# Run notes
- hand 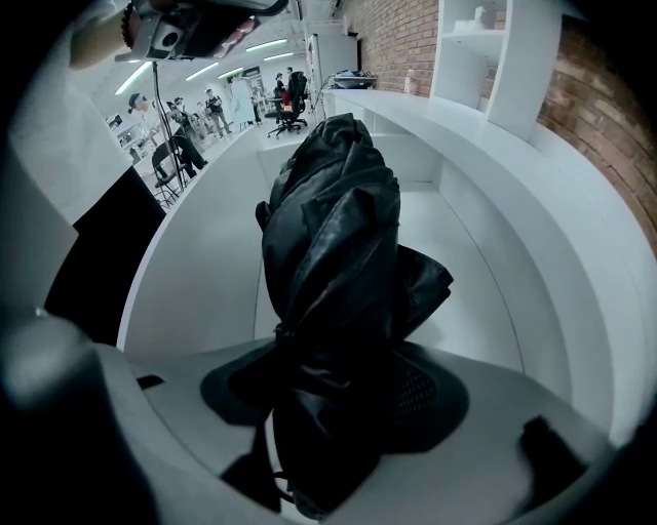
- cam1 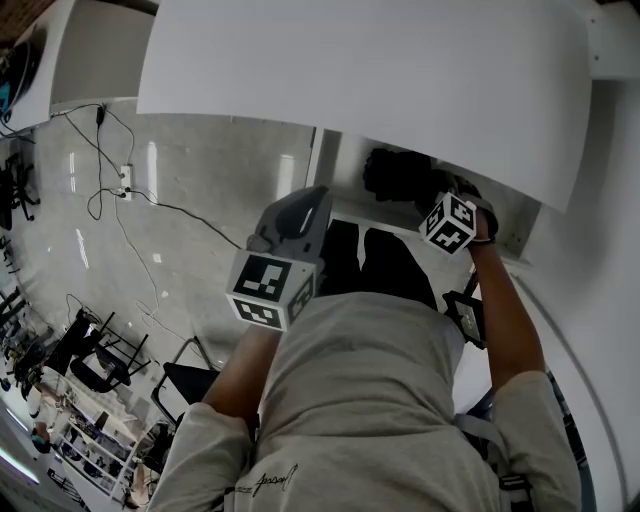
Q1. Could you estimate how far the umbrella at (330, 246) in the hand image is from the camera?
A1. 0.06 meters

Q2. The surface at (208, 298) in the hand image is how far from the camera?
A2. 0.08 meters

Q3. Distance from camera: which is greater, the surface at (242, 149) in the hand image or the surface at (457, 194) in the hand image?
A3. the surface at (457, 194) in the hand image

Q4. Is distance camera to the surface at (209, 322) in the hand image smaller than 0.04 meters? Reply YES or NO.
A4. NO

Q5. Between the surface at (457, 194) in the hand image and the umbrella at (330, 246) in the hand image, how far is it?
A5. 0.22 meters

